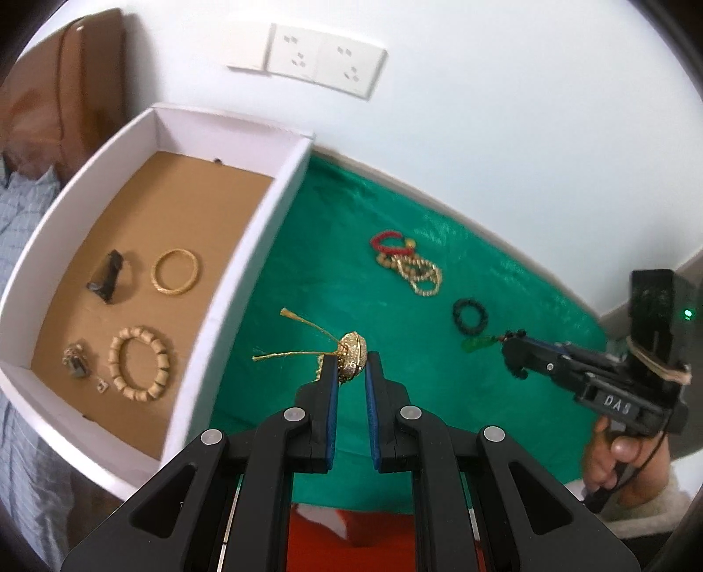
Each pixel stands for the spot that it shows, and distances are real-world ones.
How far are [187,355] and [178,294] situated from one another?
0.257 ft

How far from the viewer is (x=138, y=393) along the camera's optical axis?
0.715 ft

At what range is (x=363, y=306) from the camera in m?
0.372

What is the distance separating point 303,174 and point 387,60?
0.233 metres

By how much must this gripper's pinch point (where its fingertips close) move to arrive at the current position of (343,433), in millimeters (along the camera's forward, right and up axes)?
(157, -7, -129)

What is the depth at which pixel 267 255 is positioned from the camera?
35.7 centimetres

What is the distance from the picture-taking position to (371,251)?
42.1 centimetres

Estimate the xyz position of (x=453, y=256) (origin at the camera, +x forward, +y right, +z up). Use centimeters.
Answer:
(47.3, 19.1, 6.6)

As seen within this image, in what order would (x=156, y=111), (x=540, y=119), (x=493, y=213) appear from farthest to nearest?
1. (x=493, y=213)
2. (x=156, y=111)
3. (x=540, y=119)

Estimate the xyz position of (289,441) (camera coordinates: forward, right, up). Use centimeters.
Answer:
(7.0, -1.8, -4.4)

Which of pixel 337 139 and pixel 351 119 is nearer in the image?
pixel 351 119

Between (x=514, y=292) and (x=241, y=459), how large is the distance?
1.910 ft

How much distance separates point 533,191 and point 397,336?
358mm

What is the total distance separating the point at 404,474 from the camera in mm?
285

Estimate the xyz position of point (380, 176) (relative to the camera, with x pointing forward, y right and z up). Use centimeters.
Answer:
(44.4, 5.3, 20.3)

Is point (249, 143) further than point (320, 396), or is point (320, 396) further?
point (249, 143)

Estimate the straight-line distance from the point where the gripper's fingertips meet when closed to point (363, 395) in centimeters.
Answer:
20.9

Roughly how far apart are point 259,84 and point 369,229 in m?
0.318

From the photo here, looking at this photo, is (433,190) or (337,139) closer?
(337,139)

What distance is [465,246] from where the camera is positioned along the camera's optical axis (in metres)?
0.480

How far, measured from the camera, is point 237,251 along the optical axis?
0.779ft

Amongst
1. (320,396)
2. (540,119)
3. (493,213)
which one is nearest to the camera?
(320,396)

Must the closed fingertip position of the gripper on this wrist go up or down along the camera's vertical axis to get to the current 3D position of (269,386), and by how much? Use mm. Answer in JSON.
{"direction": "down", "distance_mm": 72}

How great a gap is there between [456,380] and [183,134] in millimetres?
601

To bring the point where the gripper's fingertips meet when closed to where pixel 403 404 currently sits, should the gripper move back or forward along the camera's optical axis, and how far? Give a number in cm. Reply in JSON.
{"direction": "back", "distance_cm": 4.5}

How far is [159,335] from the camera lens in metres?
0.262

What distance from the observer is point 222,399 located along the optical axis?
0.859ft
